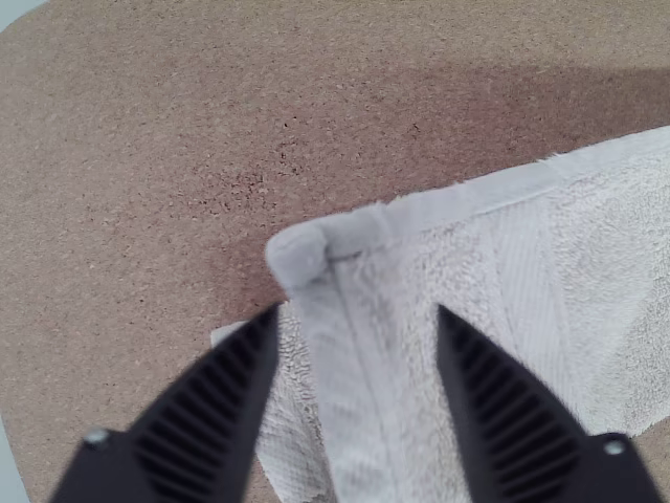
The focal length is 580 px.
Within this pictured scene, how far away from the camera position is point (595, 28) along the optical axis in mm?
204

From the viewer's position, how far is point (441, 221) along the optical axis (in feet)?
0.506

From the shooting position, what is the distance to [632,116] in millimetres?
201

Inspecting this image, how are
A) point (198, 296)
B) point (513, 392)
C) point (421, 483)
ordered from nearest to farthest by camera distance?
point (513, 392) → point (421, 483) → point (198, 296)

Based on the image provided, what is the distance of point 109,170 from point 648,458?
0.235 m

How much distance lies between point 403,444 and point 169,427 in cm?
8.4

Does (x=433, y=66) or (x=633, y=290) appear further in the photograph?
(x=433, y=66)

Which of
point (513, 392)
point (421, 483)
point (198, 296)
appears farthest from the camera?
point (198, 296)

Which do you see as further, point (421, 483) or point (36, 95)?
point (36, 95)

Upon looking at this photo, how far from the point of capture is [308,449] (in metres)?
0.149

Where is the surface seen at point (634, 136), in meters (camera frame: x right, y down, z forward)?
(0.107, -0.049, 0.197)

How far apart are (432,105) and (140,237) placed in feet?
0.373

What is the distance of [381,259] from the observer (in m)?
0.152

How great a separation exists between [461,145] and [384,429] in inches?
4.00

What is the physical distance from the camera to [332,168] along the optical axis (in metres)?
0.195

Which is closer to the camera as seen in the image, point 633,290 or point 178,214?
point 633,290

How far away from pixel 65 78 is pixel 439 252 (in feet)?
0.543

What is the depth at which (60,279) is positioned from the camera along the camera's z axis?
0.621 feet

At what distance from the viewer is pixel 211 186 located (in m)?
0.193

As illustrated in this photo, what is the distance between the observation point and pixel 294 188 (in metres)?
0.194

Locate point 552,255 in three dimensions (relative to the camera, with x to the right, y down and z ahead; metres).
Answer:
(0.054, -0.002, 0.156)

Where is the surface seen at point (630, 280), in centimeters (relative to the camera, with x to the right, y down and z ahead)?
(8.1, 0.6, 15.7)

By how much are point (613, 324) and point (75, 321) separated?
0.601 feet
